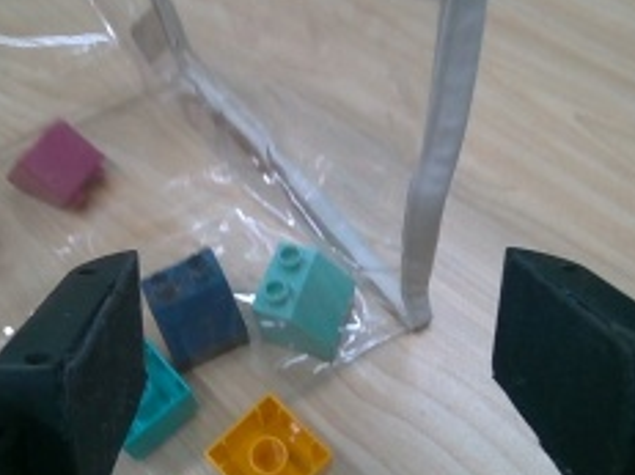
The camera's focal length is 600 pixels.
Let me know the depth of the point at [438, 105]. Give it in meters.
0.153m

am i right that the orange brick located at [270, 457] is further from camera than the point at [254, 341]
no

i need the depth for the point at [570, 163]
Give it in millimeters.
296mm

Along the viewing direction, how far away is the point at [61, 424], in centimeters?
6.4cm

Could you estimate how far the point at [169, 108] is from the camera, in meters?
0.323m

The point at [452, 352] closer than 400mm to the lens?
yes

